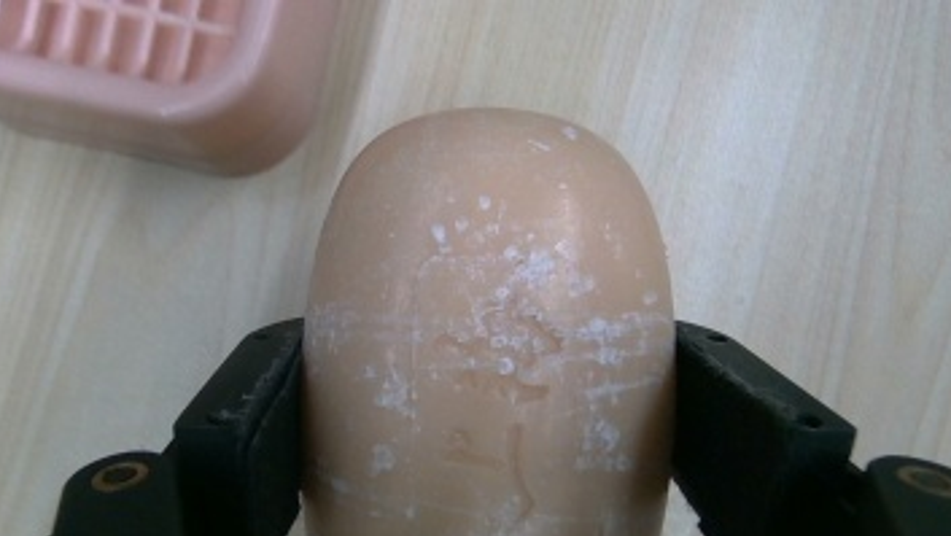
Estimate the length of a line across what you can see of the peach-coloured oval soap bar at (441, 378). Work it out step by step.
True span: about 5.1 cm
Edge pixels: (308, 378), (669, 378)
Apparent span = 669 - 308 = 361 px
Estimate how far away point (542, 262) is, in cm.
7.5
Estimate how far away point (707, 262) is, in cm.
14.1
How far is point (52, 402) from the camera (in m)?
0.142
